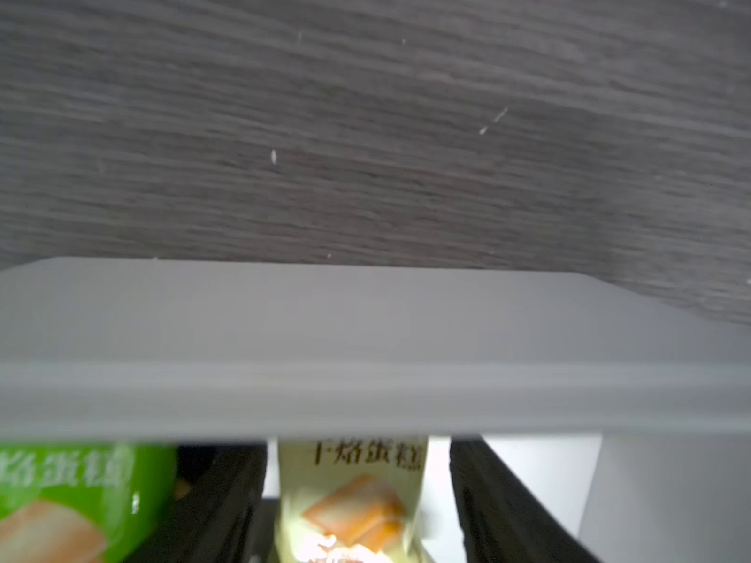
The camera depth at the green packet at [16, 503] is 6 cm.
For alignment with the green packet at [16, 503], the direction of travel is left.
Measured from the camera, the pale yellow packet at [350, 482] is 8 cm away.
